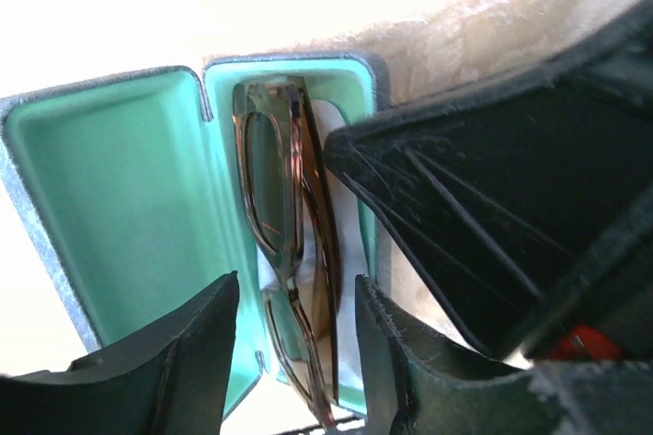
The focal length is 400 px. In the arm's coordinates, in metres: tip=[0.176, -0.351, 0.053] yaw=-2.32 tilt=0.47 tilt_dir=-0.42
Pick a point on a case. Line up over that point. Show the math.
Case: pixel (111, 147)
Spot straight below the gripper: (305, 258)
Error right in the image ≈ -0.065 m
Error up in the image ≈ 0.048 m
Image right, in the arm's axes = (cos(yaw), sin(yaw)) = (cos(-2.32), sin(-2.32)) = (-0.681, -0.732)
Image up, in the arm's axes = (-sin(yaw), cos(yaw)) = (0.732, -0.681)
Move = error right × image right + error up × image up = -0.065 × (-0.681, -0.732) + 0.048 × (0.732, -0.681) = (0.079, 0.015) m
Target = tip + move = (0.176, -0.351) + (0.079, 0.015) = (0.255, -0.336) m
Length of the move = √(0.079² + 0.015²) = 0.080 m
Lined up to begin with (within 0.02 m)? 0.080 ≥ 0.02, so no
